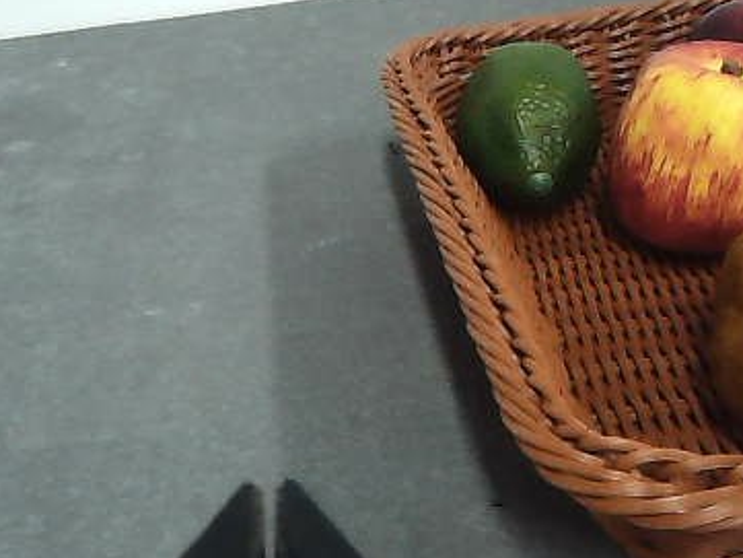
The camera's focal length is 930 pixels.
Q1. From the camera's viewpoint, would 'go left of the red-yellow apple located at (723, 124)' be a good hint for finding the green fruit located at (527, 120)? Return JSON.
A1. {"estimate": "yes"}

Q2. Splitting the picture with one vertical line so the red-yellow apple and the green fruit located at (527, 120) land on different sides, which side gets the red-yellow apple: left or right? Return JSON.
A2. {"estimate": "right"}

